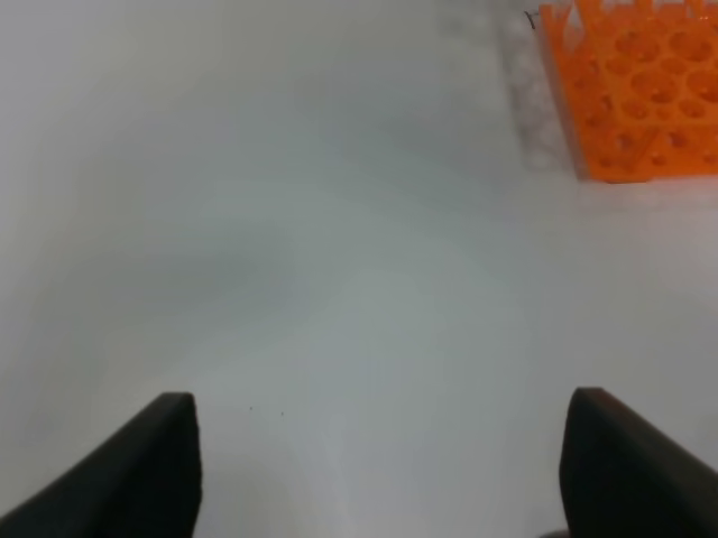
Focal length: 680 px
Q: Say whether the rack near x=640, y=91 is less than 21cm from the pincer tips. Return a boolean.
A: false
